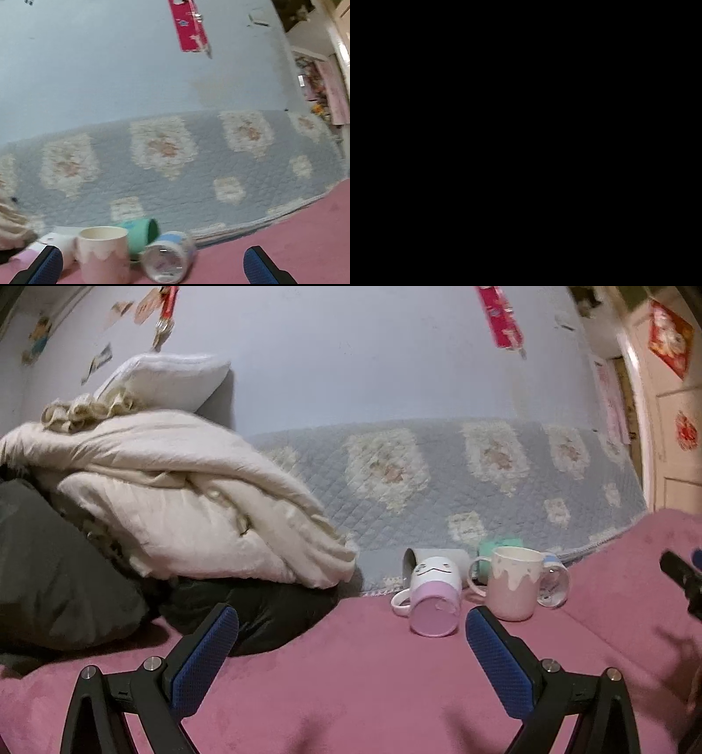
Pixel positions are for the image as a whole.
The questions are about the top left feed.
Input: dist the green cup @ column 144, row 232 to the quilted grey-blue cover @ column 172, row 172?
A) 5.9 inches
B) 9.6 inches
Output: B) 9.6 inches
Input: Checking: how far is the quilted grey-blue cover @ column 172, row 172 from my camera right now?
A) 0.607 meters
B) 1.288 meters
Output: A) 0.607 meters
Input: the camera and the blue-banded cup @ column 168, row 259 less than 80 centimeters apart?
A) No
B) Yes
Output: B) Yes
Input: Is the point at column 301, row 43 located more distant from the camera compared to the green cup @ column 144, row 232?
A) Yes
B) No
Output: A) Yes
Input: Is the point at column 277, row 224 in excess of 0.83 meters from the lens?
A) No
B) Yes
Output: A) No
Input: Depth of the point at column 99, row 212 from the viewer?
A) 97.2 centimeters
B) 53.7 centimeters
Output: B) 53.7 centimeters
